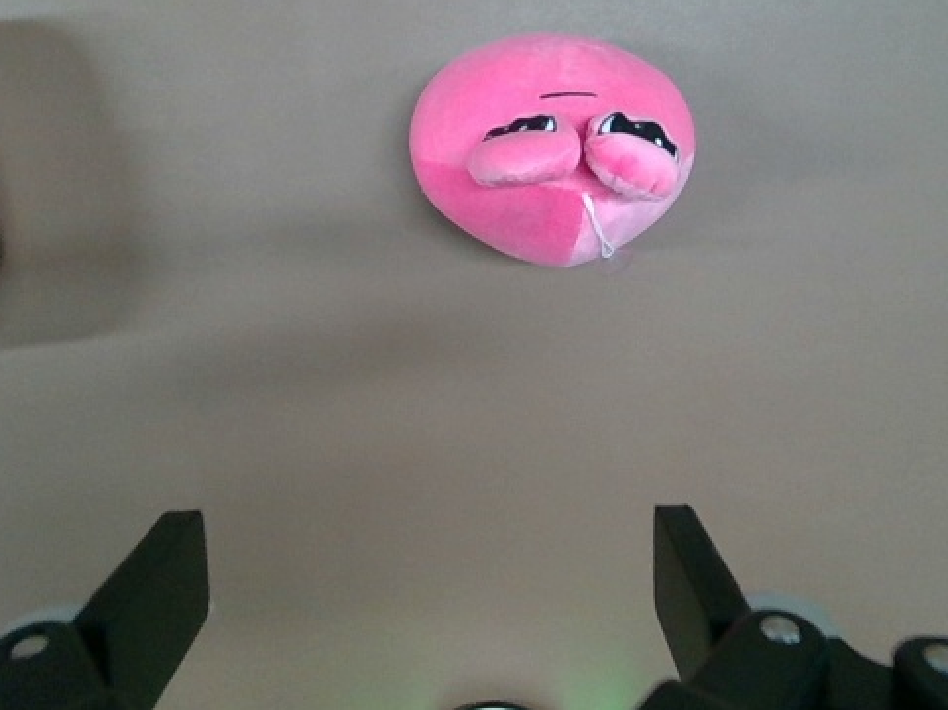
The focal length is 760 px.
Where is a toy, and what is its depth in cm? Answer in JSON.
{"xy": [551, 142], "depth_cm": 40.3}
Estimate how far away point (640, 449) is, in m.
0.630
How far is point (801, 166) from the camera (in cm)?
58.0
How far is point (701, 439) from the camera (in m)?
0.627
